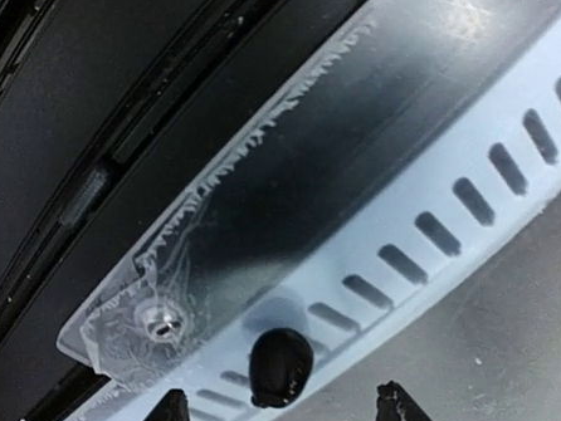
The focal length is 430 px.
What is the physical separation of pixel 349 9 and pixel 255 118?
25 mm

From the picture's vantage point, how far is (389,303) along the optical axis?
10.2 centimetres

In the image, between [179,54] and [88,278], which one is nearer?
[179,54]

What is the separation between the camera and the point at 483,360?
0.125m

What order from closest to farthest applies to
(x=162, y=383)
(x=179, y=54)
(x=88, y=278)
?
1. (x=179, y=54)
2. (x=88, y=278)
3. (x=162, y=383)

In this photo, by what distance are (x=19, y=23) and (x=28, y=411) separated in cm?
12.1

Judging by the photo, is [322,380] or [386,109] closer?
[386,109]

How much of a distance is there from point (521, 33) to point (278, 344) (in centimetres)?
8.6

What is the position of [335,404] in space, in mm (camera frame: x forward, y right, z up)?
(124, 17, -60)

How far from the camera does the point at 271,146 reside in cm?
7.7

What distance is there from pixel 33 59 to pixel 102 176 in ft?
0.085

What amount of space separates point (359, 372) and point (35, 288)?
89 mm

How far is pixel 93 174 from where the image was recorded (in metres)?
0.078

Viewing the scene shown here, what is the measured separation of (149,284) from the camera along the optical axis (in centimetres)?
9.0

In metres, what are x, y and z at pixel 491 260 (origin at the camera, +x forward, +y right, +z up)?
(0.101, 0.053, -0.013)

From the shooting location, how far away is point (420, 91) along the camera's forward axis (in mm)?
75

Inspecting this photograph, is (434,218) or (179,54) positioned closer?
(179,54)

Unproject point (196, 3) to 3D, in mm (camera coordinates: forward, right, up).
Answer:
(63, -14, 33)

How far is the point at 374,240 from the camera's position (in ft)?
0.298

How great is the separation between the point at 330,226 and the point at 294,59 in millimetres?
35

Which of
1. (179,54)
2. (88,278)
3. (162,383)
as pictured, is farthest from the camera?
(162,383)

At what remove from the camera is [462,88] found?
0.075 m

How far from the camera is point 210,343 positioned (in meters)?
0.102
